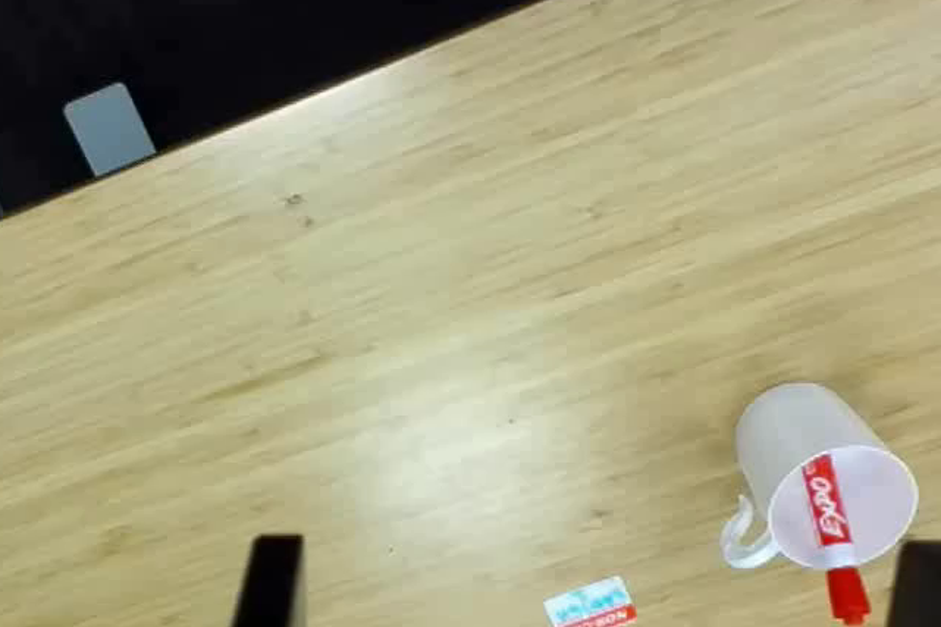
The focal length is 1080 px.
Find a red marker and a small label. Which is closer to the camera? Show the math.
Red marker: at (816, 473), depth: about 55.9 cm
Small label: at (595, 610), depth: about 68.7 cm
Compare the depths: 55.9 < 68.7
Closer to the camera: red marker
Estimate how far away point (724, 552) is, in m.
0.599
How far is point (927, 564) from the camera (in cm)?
15.0
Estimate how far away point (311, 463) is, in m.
0.639
